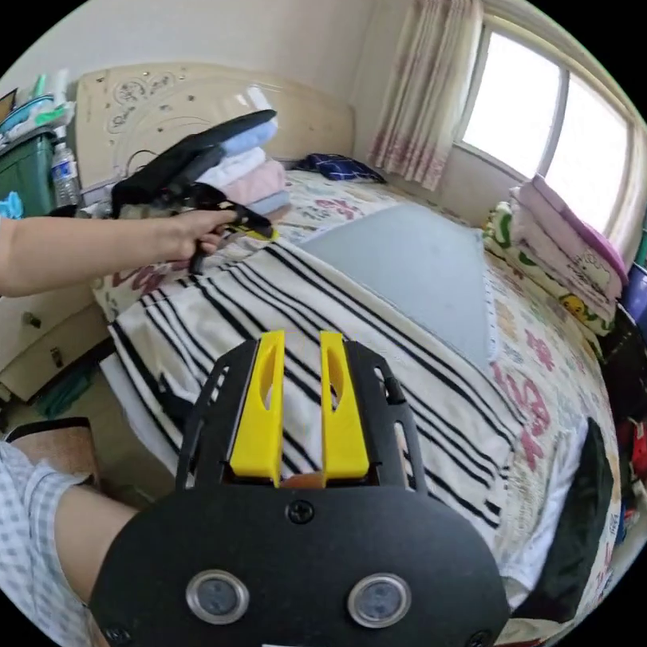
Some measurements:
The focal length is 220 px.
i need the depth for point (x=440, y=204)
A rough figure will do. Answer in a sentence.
The camera is separated from point (x=440, y=204) by 164cm.
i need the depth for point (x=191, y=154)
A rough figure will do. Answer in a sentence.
The camera is separated from point (x=191, y=154) by 29cm.
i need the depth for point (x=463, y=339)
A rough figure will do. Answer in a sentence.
The camera is separated from point (x=463, y=339) by 40cm.
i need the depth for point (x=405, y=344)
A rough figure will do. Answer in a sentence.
The camera is separated from point (x=405, y=344) by 31cm.
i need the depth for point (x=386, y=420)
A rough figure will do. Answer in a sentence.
The camera is separated from point (x=386, y=420) by 7cm.
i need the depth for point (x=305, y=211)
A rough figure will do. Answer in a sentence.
The camera is separated from point (x=305, y=211) by 73cm.
